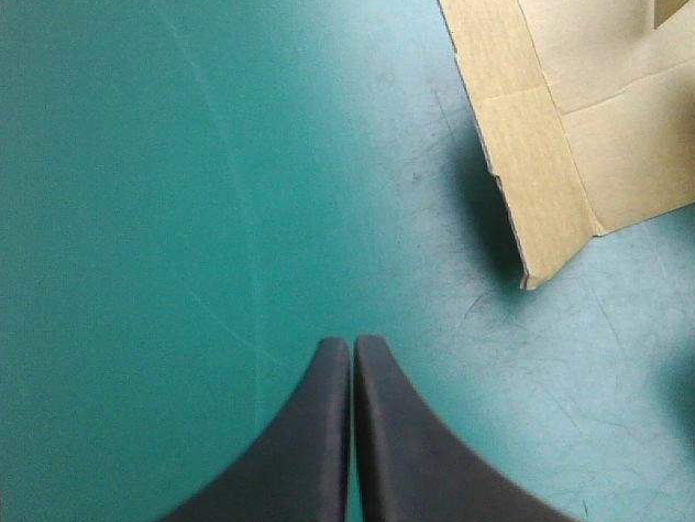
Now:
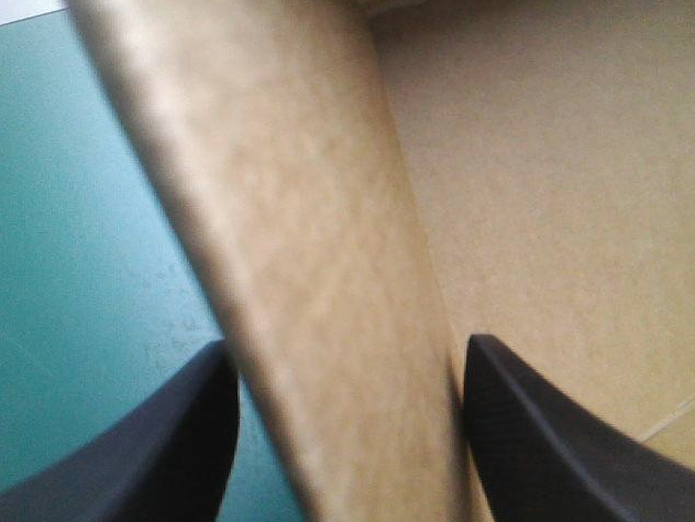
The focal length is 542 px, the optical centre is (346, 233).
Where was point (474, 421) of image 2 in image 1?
on the gripper
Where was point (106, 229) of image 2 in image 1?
out of view
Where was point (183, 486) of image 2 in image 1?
on the gripper
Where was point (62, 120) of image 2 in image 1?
out of view
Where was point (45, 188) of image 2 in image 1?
out of view
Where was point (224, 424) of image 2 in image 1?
on the gripper
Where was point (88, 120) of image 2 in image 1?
out of view
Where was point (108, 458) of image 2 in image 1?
on the gripper
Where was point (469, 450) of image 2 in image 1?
on the gripper
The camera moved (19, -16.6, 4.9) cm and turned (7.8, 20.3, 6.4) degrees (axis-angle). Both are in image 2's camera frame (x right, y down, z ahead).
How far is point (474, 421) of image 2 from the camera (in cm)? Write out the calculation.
Match in image 1: it moves with the camera, so can't triangulate
Estimated depth ≈ 11.1 cm
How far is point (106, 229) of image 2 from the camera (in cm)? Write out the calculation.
Match in image 1: out of view, so can't triangulate
Estimated depth ≈ 40.5 cm
